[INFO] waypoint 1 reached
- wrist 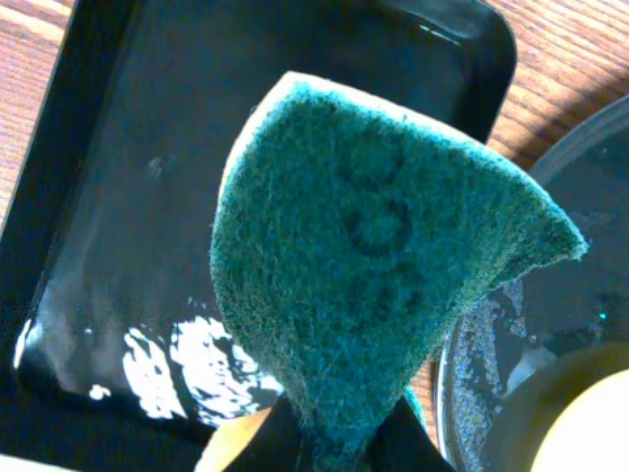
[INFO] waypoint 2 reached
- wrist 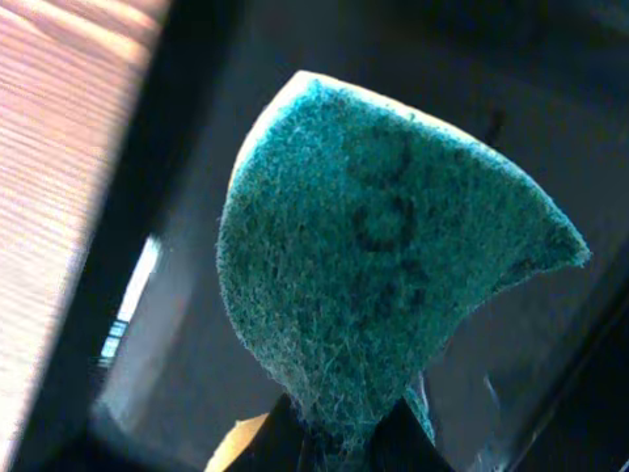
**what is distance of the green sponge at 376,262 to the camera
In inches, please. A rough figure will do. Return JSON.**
{"estimate_in": 3}

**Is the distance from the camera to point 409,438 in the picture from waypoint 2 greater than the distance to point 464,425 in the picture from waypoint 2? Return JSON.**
{"estimate": false}

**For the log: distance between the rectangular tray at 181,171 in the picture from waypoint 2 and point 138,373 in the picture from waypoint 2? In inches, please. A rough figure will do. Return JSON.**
{"estimate_in": 4}

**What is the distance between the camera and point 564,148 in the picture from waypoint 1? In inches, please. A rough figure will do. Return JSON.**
{"estimate_in": 9}

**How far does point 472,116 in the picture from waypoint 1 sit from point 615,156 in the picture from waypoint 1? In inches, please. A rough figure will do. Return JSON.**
{"estimate_in": 4}

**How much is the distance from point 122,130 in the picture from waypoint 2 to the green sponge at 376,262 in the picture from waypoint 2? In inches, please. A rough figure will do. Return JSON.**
{"estimate_in": 5}

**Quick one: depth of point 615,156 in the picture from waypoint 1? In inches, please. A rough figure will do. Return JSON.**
{"estimate_in": 10}

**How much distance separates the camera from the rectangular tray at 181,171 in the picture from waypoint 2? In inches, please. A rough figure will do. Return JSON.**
{"estimate_in": 7}

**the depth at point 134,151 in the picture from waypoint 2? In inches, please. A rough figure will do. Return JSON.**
{"estimate_in": 7}

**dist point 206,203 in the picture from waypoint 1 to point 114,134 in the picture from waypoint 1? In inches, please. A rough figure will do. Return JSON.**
{"estimate_in": 2}

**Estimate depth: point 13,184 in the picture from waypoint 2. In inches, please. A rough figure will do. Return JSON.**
{"estimate_in": 7}

